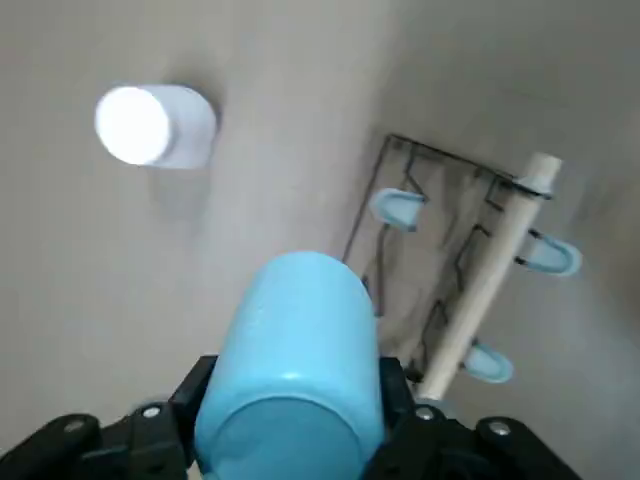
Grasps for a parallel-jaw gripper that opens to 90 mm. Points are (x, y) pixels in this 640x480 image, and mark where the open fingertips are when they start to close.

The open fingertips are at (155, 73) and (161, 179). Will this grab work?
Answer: Yes

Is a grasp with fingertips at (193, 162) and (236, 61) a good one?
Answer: No

